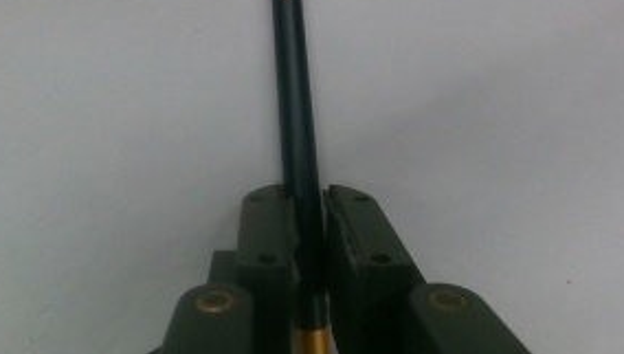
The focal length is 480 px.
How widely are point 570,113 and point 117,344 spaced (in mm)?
120

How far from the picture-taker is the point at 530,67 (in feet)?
0.39

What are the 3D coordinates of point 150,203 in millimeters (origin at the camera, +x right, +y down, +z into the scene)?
(-36, 6, 103)

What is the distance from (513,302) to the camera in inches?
4.79

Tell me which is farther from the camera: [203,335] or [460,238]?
[460,238]

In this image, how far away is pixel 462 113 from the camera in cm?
11.7

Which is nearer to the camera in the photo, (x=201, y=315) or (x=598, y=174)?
(x=201, y=315)

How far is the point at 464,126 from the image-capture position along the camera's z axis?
117 mm

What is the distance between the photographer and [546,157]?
0.12 meters

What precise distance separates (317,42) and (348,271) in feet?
0.18

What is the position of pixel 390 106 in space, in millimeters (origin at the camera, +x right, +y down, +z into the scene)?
(18, -16, 113)

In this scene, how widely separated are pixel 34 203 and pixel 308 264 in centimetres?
6.2

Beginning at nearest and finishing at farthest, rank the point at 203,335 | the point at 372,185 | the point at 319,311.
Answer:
the point at 203,335, the point at 319,311, the point at 372,185

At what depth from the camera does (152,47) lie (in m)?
0.10

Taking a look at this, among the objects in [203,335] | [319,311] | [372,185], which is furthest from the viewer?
[372,185]

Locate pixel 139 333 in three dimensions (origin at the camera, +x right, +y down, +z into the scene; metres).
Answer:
(-0.040, 0.036, 0.104)

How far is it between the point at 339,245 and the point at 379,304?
0.043 feet

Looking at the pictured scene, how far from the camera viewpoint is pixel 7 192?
0.10m

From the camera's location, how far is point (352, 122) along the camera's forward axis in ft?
0.37

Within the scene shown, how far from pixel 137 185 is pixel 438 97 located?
0.07m

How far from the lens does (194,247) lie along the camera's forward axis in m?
0.11

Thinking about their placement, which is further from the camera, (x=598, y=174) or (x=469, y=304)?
(x=598, y=174)

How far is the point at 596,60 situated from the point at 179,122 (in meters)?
0.10
